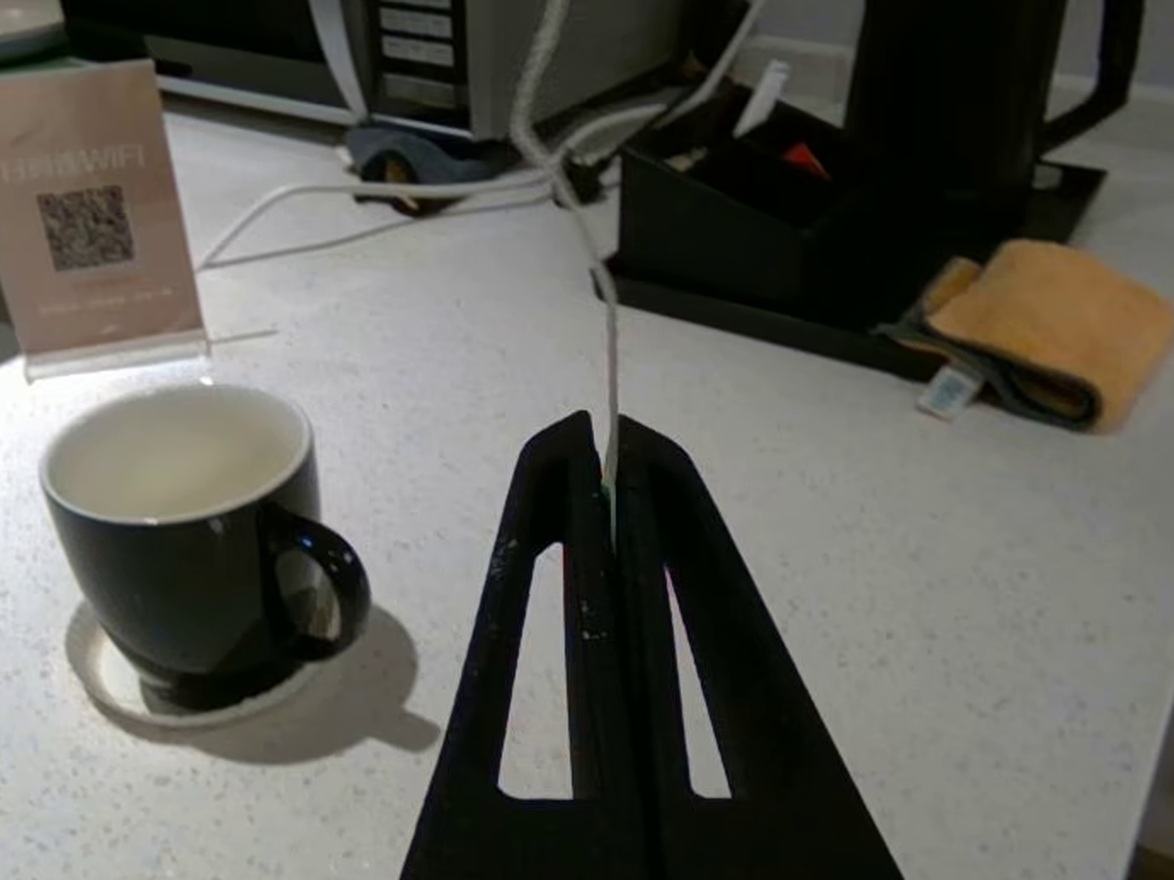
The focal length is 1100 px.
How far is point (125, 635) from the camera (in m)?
0.383
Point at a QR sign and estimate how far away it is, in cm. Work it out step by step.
Pixel: (85, 215)
Endpoints: (47, 233), (128, 222)
Size in pixels = √((128 - 47)² + (233 - 222)²) = 82 px
Real size ≈ 4.2 cm
Depth = focal length · real size / size in pixels = 1100 · 4.2 / 82 = 56.3 cm
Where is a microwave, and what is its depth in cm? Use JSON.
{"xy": [327, 2], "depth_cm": 80.7}
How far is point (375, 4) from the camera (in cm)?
81.0
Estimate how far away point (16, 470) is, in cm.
53.8
